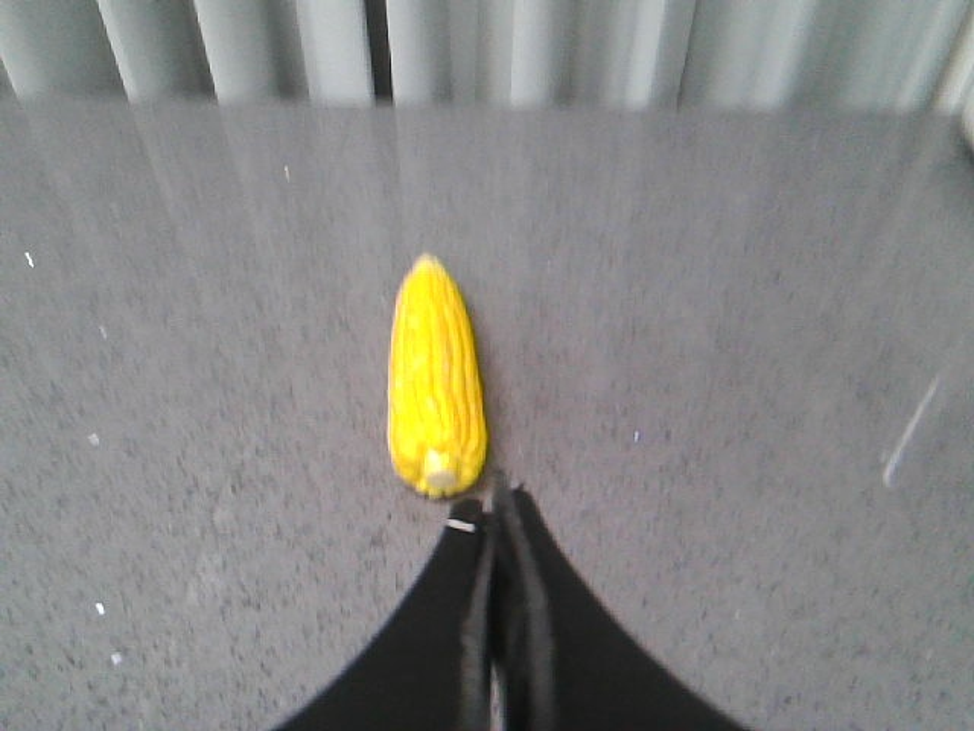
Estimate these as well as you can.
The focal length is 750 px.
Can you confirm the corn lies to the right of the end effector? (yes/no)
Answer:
No.
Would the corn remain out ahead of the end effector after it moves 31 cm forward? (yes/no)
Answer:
No.
